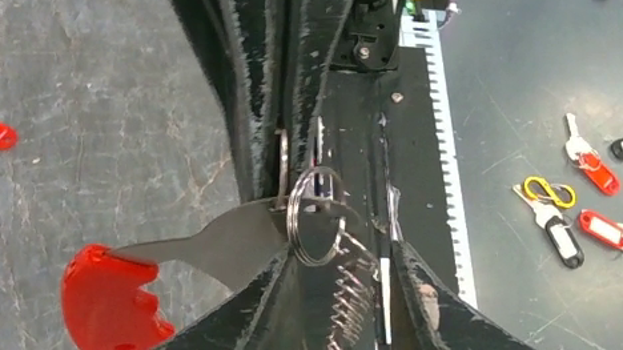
- With 10 centimeters more along my pointing direction, would I still be short of the small red-headed key at (609, 232)? (yes/no)
= yes
- What left-right shift would put the TCP in line with the red tag at (115, 325)? (in cm) No need to be exact.
= 6 left
- In this wrist-cam shot, is the small red-headed key at (609, 232) right of the fingers? (yes/no)
= yes
- How far into the scene is the red tag at (115, 325), counting from the camera? (in cm) No need to be exact.
= 16
